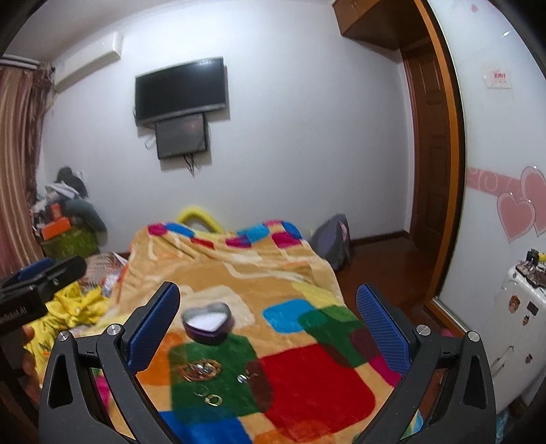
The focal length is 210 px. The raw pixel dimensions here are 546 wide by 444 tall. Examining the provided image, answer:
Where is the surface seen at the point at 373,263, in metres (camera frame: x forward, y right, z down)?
(1.603, 0.908, 0.319)

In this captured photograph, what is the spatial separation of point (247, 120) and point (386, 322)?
161.0 centimetres

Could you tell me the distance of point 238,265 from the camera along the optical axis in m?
0.605

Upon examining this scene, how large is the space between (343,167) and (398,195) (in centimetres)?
72.1

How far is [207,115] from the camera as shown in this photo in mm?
1389

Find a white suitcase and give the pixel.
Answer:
[519,324]

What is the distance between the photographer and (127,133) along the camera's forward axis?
1.322 m

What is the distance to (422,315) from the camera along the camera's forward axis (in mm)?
938

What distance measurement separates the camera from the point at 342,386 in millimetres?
222

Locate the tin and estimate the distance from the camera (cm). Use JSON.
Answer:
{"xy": [207, 323], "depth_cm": 36.6}

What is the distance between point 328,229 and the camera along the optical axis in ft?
5.230

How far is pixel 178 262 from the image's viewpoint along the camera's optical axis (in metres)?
0.702

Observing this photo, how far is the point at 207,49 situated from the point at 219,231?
1525 millimetres

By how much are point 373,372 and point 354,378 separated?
0.034 meters

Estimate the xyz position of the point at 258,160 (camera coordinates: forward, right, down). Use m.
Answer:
(1.549, -0.053, -0.498)

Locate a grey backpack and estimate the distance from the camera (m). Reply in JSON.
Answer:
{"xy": [333, 239], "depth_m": 1.515}

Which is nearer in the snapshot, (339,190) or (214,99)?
(214,99)

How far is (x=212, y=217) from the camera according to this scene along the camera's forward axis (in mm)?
1639

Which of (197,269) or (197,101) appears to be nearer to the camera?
(197,269)

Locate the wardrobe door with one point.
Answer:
[495,171]

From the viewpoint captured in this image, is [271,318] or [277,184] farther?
[277,184]
